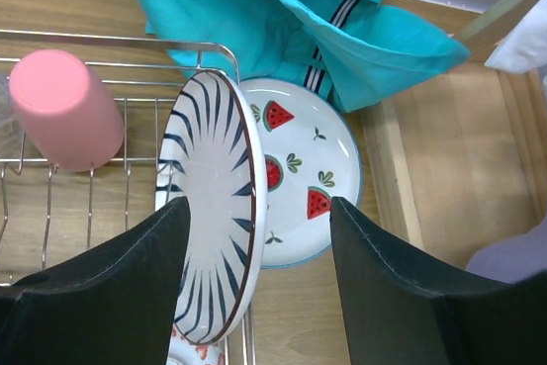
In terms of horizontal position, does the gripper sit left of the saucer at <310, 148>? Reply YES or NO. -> YES
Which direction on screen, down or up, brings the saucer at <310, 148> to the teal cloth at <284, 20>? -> up
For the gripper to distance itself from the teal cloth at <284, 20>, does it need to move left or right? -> left
